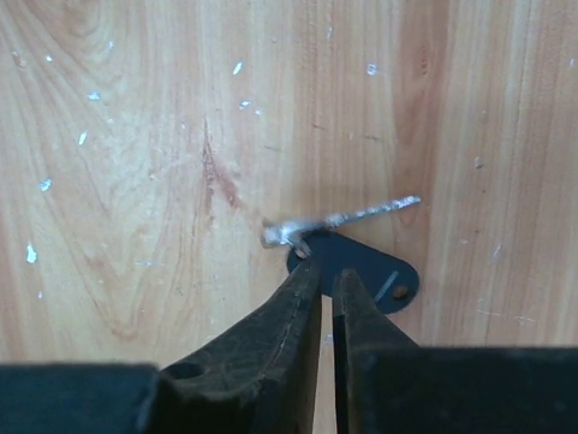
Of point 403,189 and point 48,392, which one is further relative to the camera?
point 403,189

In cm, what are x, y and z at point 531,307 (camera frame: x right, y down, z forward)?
(8.7, 3.3, 17.7)

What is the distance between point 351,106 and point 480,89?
0.04 meters

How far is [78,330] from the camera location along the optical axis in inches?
7.68

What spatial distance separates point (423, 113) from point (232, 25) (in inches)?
2.49

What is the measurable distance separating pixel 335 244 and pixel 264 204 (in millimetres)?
27

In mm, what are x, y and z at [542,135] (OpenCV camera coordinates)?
(81, -26, 156)

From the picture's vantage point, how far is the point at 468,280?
17.5cm

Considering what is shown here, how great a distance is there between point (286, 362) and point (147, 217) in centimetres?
10.3

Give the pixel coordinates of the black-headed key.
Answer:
[373,274]

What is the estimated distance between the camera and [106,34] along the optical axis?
158 mm

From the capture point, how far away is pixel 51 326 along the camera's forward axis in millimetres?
195

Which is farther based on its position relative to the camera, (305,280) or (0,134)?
(0,134)

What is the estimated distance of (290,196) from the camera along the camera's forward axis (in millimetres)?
170

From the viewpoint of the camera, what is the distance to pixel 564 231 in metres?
0.17

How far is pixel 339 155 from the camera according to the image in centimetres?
16.4

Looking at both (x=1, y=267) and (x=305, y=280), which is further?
(x=1, y=267)

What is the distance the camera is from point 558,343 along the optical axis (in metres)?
0.18
